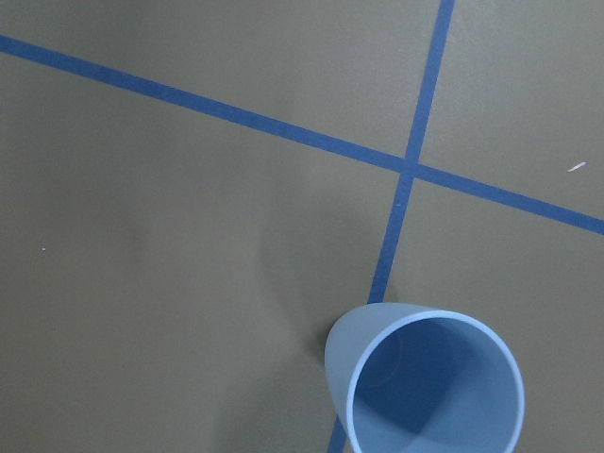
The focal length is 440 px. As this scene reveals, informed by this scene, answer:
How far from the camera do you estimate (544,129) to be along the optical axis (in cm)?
31.0

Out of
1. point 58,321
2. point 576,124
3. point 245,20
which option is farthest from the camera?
point 576,124

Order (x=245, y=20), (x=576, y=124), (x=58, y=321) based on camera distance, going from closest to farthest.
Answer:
(x=58, y=321), (x=245, y=20), (x=576, y=124)

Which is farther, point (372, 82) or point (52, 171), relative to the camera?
point (372, 82)

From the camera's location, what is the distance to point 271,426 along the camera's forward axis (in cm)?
27.7

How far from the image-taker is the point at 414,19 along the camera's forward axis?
30.0 centimetres

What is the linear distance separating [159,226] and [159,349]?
0.08 meters

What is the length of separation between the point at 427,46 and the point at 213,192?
0.18 m

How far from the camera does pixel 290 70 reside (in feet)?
0.94

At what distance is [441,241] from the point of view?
0.30 metres

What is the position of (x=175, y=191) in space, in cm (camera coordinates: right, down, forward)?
(-8.0, -2.4, 27.5)

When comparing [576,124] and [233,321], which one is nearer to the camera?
[233,321]

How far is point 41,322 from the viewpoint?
0.26 meters

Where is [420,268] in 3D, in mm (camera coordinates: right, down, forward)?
(79, 26, 294)

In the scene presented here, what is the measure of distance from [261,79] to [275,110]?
0.072ft

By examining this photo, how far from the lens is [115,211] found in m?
0.27

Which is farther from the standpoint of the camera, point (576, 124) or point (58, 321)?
point (576, 124)

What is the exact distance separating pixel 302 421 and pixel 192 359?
81mm

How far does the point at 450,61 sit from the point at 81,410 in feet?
1.07

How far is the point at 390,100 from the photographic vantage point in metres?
0.30

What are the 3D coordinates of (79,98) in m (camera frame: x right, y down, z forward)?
(-0.137, -0.080, 0.270)

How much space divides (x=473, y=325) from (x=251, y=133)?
17.6 cm

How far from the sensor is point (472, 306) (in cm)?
29.8
